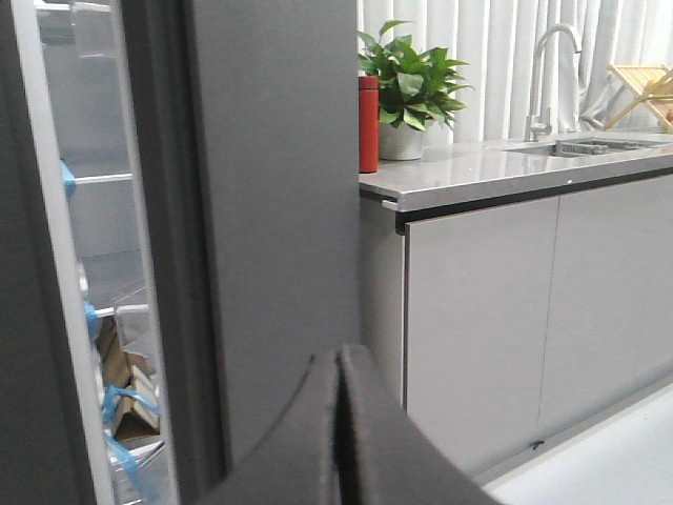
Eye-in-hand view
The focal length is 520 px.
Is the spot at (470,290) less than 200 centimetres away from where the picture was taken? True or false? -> true
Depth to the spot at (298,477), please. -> The picture puts the spot at (298,477) at a depth of 6.7 centimetres.
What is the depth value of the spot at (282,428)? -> In camera coordinates, the spot at (282,428) has a depth of 7.9 centimetres.
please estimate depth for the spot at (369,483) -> The spot at (369,483) lies at roughly 6.6 centimetres from the camera.
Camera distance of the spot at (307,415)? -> Along the camera's viewing axis, the spot at (307,415) is 8.3 centimetres out.
